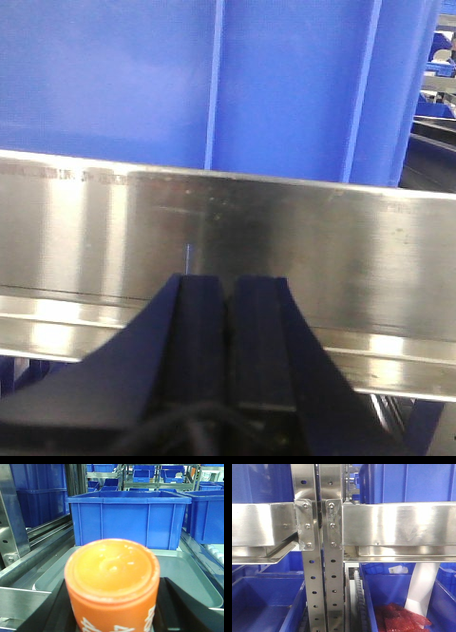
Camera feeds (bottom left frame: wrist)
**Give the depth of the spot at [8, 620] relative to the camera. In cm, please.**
The camera is 34.4 centimetres from the spot at [8, 620].

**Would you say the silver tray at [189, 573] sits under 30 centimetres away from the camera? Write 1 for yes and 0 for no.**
0

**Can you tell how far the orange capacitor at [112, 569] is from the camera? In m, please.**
I'd say 0.083 metres.

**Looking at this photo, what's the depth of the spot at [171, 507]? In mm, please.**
About 482 millimetres from the camera.

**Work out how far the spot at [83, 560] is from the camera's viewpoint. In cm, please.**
Its depth is about 8.8 centimetres.

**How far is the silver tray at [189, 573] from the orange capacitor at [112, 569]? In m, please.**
Best guess: 0.396 metres.

